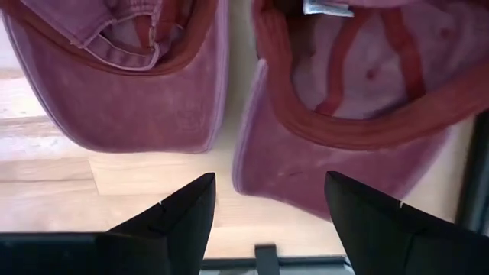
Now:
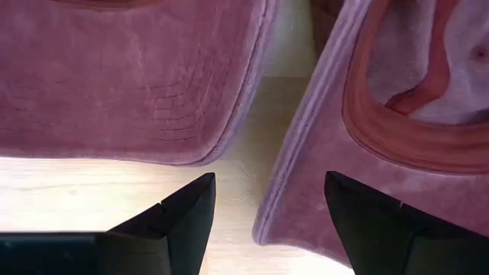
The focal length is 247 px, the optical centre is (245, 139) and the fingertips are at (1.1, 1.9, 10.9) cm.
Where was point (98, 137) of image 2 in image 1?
[154, 141]
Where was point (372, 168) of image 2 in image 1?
[308, 150]
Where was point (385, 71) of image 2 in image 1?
[306, 92]
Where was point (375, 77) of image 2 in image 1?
[303, 95]
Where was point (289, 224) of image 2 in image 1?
[261, 184]
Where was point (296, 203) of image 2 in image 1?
[262, 171]
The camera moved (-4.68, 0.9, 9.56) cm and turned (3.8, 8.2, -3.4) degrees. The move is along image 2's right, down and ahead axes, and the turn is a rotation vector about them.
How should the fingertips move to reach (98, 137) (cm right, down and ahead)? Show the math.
In image 1: (154, 141)
Lens distortion: small, but the parallax is too slight for a reliable depth
Depth: about 12.0 cm
Right of the camera = (x - centre x) * depth / focal length = (98 - 245) * 12.0 / 247 = -7.1 cm
Down from the camera = (y - centre y) * depth / focal length = (137 - 139) * 12.0 / 247 = -0.1 cm
Offset = (right, down, depth) - fingertips = (-7.1, -0.1, 12.0) - (1.1, 1.9, 10.9) = (-8.2, -2.0, 1.1) cm
Between the fingers? no
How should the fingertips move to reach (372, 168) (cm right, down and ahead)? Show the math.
In image 1: (308, 150)
Lens distortion: small
Corrected for the turn = (308, 150) rotated by (-3.8, -8.2, 3.4) degrees = (270, 169)
Disparity in x = 270 - 372 = -102 px
Pixels from centre = 270 - 245 = 25 px
Depth = (focal length * move right - pixels from centre * move ahead) / disparity = (247 * (-4.68) - 25 * 9.56) / (-102) = (-1155.96 - 239) / (-102) = -1394.96 / (-102) = 13.7 cm
Right of the camera = (x - centre x) * depth / focal length = (372 - 245) * 13.7 / 247 = 7.0 cm
Down from the camera = (y - centre y) * depth / focal length = (168 - 139) * 13.7 / 247 = 1.6 cm
Offset = (right, down, depth) - fingertips = (7.0, 1.6, 13.7) - (1.1, 1.9, 10.9) = (5.9, -0.3, 2.8) cm
Between the fingers? no
